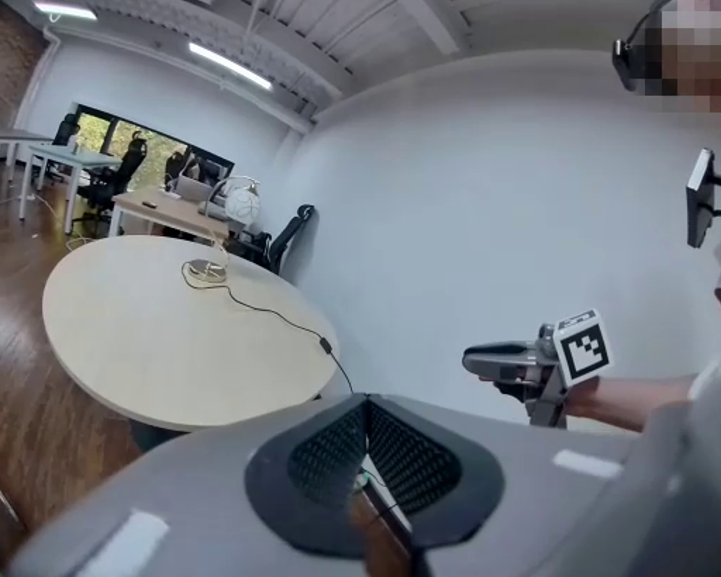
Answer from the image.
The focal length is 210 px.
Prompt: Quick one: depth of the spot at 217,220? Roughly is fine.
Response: 141 cm

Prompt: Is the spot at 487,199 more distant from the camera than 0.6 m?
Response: yes

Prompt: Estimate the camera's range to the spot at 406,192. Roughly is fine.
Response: 117 cm

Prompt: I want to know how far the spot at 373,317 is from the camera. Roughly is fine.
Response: 112 cm

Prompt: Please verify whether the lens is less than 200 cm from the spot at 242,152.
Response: no

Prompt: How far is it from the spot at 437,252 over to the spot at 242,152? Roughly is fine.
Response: 373 cm

